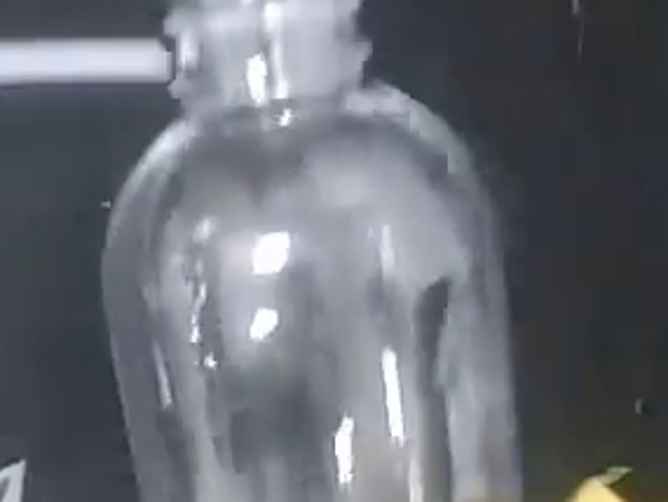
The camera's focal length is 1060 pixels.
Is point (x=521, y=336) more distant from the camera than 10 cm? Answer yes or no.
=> Yes.
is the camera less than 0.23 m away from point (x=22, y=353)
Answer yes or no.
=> Yes.
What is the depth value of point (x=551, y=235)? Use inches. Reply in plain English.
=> Point (x=551, y=235) is at a depth of 6.5 in.
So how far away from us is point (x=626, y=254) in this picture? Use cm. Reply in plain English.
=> The distance from the camera to point (x=626, y=254) is 16.6 cm.
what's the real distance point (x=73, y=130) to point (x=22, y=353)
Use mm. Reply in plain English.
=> Between point (x=73, y=130) and point (x=22, y=353), the distance is 34 mm.
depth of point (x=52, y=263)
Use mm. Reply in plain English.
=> From where the picture was taken, point (x=52, y=263) is about 153 mm away.
